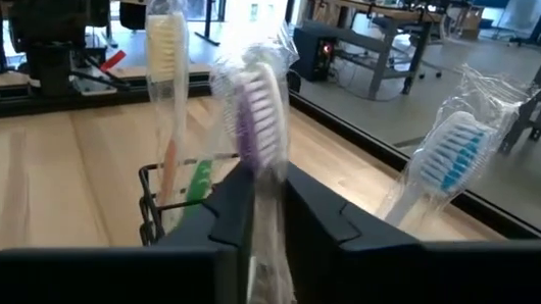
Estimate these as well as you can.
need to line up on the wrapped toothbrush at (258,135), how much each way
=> The end effector points straight at the wrapped toothbrush at (258,135) after shifting 0.4 cm left and 1.7 cm up.
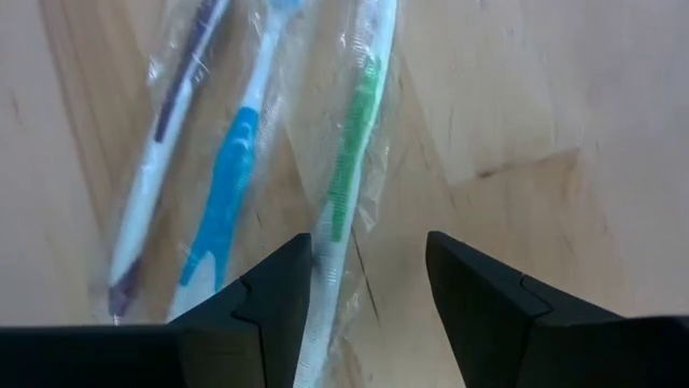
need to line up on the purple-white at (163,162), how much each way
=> The end effector points straight at the purple-white at (163,162) after shifting 7.2 cm left and 2.3 cm up.
